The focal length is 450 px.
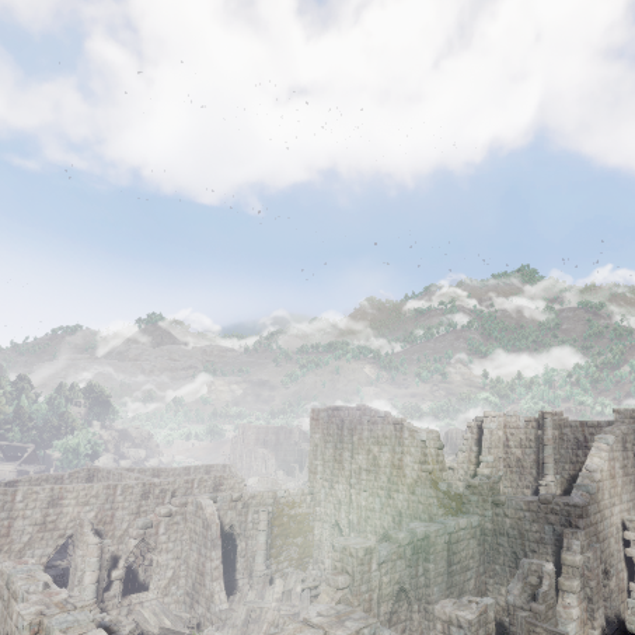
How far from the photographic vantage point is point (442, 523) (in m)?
20.7

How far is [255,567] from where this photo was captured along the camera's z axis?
2905 cm

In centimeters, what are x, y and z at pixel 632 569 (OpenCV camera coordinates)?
(1772, 1440, 2259)

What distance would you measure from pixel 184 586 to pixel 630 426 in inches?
1118

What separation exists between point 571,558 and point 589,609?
2254 millimetres

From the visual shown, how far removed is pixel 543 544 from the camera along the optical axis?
20.3m

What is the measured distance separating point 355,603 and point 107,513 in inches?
735

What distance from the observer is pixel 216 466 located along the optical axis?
43.5 metres

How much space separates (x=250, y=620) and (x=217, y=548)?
4241mm

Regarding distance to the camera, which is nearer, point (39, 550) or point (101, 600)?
point (101, 600)

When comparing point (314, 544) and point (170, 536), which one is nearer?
point (170, 536)

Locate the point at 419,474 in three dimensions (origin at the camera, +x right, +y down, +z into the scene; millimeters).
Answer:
(6447, 10009, 26762)

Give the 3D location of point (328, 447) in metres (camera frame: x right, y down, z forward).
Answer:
(1.04, 10.24, 33.64)

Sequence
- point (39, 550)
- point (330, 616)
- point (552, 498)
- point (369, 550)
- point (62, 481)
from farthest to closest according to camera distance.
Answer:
point (62, 481) → point (39, 550) → point (552, 498) → point (369, 550) → point (330, 616)

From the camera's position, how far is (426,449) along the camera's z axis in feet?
87.8

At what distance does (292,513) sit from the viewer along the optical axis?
104 ft

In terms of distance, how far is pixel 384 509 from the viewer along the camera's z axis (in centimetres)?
2831

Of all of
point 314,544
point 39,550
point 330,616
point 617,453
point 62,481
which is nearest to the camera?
point 330,616

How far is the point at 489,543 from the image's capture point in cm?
2206

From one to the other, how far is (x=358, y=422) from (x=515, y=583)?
51.9ft

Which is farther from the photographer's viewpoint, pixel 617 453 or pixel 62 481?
pixel 62 481

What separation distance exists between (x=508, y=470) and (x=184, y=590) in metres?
22.9

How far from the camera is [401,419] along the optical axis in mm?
28882
